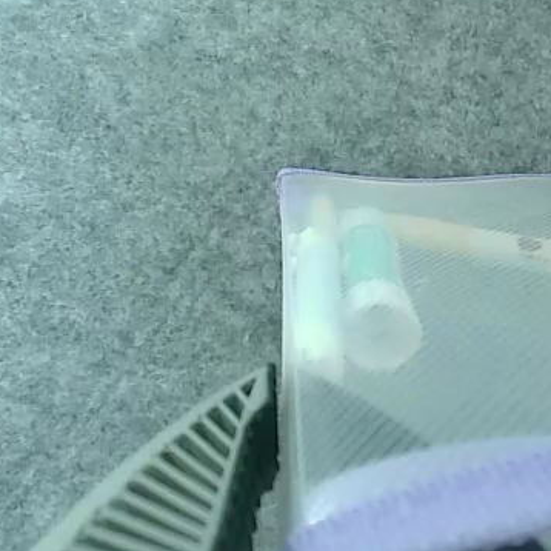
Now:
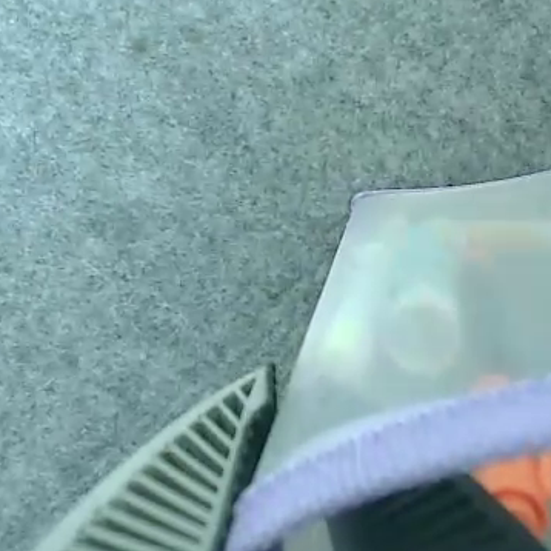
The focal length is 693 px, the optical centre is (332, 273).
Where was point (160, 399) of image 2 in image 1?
[75, 397]
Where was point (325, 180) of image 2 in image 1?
[198, 143]
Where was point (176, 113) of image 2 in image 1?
[27, 107]
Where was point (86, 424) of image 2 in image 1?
[5, 437]
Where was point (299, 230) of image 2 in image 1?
[181, 198]
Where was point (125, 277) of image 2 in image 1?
[11, 284]
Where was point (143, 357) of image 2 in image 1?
[48, 360]
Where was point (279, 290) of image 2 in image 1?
[174, 263]
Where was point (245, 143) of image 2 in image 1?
[106, 123]
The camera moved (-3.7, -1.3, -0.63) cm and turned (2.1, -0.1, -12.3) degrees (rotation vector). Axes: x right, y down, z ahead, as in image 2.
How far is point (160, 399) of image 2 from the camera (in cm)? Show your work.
Match in image 1: (75, 397)
Lens distortion: small
With the camera's turn undone = (75, 397) rotated by (-2.1, 0.1, 12.3) degrees = (52, 365)
Disparity in x = 52 - 160 = -108 px
Pixels from centre = 52 - 332 = -280 px
Depth = (focal length * move right - pixels from centre * move ahead) / disparity = (693 * (-3.7) - (-280) * (-0.63)) / (-108) = (-2564.1 - 176.4) / (-108) = -2740.5 / (-108) = 25.4 cm
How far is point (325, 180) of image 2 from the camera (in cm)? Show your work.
Match in image 1: (198, 143)
Lens distortion: small
With the camera's turn undone = (198, 143) rotated by (-2.1, 0.1, 12.3) degrees = (228, 144)
Disparity in x = 228 - 325 = -97 px
Pixels from centre = 228 - 332 = -104 px
Depth = (focal length * move right - pixels from centre * move ahead) / disparity = (693 * (-3.7) - (-104) * (-0.63)) / (-97) = (-2564.1 - 65.52) / (-97) = -2629.62 / (-97) = 27.1 cm
